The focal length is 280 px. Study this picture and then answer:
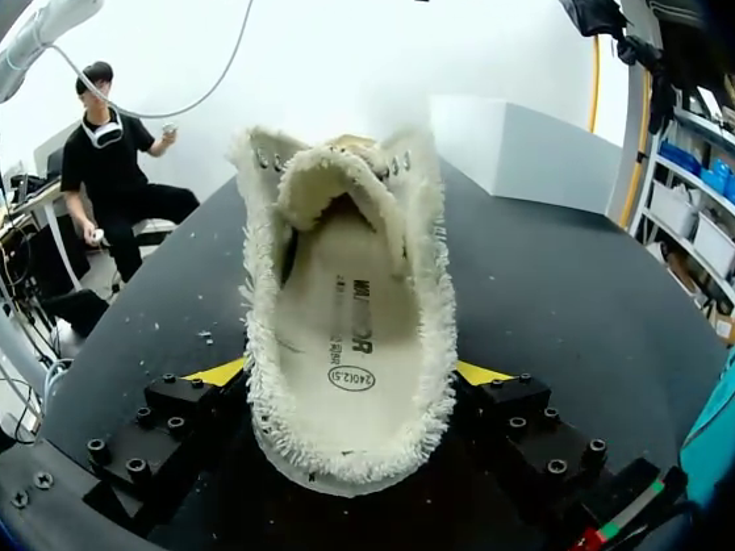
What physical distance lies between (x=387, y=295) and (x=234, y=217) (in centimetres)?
20.3

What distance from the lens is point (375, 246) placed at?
0.160 m

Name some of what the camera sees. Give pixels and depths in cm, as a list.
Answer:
- insole (345, 335): 11.7 cm
- shoe (349, 216): 16.9 cm

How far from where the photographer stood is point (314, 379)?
0.095m

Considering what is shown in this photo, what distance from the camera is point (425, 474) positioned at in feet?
0.287

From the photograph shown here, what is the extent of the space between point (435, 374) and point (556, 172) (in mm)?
427

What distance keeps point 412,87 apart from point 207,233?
55.76 inches

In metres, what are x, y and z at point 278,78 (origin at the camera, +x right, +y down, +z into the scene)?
(-0.445, -1.019, 1.115)

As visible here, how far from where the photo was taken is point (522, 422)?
6.0cm

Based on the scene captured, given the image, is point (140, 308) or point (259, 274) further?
point (140, 308)

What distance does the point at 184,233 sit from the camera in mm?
231

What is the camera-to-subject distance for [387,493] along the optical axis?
0.081 meters

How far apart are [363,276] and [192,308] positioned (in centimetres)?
11.1

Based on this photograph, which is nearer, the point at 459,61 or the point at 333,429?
the point at 333,429

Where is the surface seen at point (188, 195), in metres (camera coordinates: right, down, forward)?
(-0.879, -0.393, 1.124)

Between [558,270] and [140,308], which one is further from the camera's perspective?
[558,270]

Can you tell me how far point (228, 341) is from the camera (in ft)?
0.439

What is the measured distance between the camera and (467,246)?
236mm
